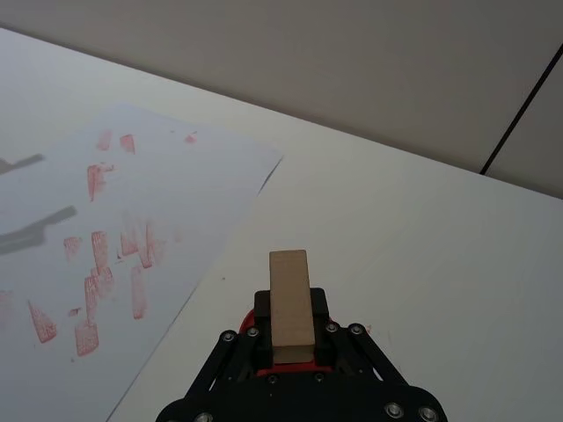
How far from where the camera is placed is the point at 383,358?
13.0 centimetres

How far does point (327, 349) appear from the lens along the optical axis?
0.14 metres

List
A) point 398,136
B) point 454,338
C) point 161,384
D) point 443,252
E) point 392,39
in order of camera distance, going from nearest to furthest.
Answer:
point 161,384, point 454,338, point 443,252, point 392,39, point 398,136

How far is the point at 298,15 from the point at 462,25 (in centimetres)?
15.4

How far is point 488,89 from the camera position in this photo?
13.02 inches

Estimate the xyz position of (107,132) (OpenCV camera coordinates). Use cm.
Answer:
(-17.5, -7.8, 34.2)

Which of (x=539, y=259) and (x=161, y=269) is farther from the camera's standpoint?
(x=539, y=259)

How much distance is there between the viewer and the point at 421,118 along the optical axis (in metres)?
0.37

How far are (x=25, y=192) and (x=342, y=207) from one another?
27.0 cm

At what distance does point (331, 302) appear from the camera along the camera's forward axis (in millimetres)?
249

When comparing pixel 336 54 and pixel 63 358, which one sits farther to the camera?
pixel 336 54

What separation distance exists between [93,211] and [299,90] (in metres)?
0.25

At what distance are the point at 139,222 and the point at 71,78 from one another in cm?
24.3

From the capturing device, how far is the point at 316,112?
0.41 m

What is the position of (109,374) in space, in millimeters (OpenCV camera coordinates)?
(-106, 100, 209)

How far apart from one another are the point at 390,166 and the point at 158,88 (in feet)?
0.93

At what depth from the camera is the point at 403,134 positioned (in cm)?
38.8

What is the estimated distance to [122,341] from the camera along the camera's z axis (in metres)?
0.22

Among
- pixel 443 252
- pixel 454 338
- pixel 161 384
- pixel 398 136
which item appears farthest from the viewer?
pixel 398 136

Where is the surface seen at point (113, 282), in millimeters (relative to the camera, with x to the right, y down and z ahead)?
(-121, 51, 245)

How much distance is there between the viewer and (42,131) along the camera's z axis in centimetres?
33.4

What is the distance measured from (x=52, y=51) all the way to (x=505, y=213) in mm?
559

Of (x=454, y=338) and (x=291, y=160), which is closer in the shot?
(x=454, y=338)
